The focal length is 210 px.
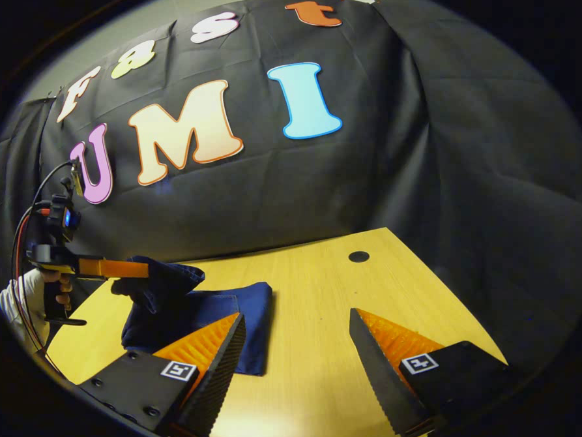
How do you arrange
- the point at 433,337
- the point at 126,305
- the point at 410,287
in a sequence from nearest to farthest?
the point at 433,337, the point at 410,287, the point at 126,305

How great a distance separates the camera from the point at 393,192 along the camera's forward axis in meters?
0.619

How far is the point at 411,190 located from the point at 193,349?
0.728 m

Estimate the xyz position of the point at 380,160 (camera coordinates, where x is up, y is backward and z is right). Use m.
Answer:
(0.205, -0.574, 0.274)

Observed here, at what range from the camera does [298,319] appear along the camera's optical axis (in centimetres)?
35.7

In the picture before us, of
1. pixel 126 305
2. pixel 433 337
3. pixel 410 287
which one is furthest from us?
pixel 126 305

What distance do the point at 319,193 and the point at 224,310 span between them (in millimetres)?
431

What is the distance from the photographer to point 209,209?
606 mm

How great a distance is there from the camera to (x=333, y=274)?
0.476 metres

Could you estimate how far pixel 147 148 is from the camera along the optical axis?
20.52 inches

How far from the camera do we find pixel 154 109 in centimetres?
49.0

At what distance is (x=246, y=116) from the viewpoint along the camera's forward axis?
531 millimetres

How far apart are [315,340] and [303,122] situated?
1.934 ft

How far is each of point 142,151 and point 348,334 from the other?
2.582 ft

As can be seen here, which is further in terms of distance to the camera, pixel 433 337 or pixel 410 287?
pixel 410 287

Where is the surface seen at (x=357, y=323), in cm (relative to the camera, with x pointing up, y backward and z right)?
(-8.5, -12.7, 4.8)

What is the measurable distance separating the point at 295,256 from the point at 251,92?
0.578 m

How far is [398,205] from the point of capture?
631 mm

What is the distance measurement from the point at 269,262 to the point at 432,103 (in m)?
0.818

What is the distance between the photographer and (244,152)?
0.556m

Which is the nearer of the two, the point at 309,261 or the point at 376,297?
the point at 376,297

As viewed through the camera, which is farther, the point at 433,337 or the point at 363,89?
the point at 363,89

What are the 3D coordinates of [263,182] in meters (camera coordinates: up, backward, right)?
(0.116, -0.584, -0.078)
